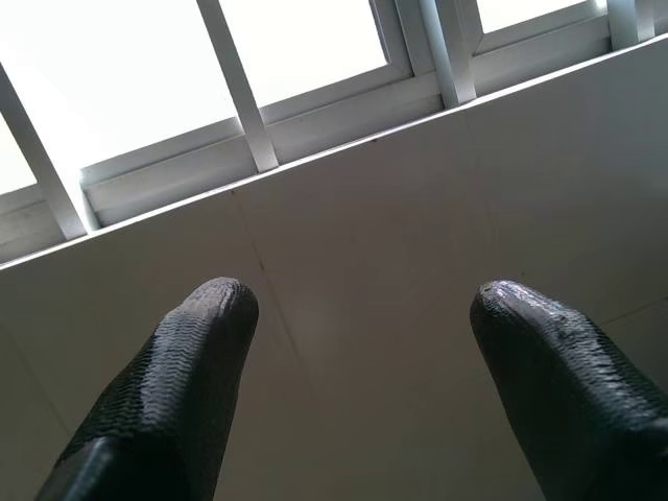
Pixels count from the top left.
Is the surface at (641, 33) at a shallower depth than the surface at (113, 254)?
No.
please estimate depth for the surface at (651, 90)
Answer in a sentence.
The surface at (651, 90) lies at roughly 35.0 cm from the camera.
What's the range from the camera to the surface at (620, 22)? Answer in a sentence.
The distance from the camera to the surface at (620, 22) is 40.4 cm.
